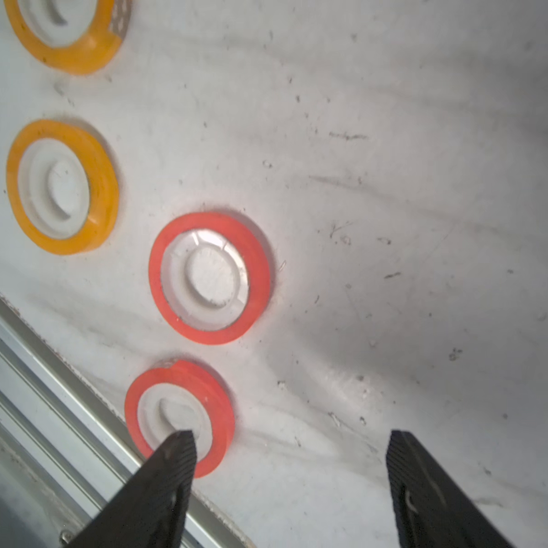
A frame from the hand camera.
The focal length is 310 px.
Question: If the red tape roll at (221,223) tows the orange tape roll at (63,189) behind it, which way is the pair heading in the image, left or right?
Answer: Right.

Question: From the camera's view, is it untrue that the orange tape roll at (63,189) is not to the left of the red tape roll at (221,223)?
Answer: Yes.

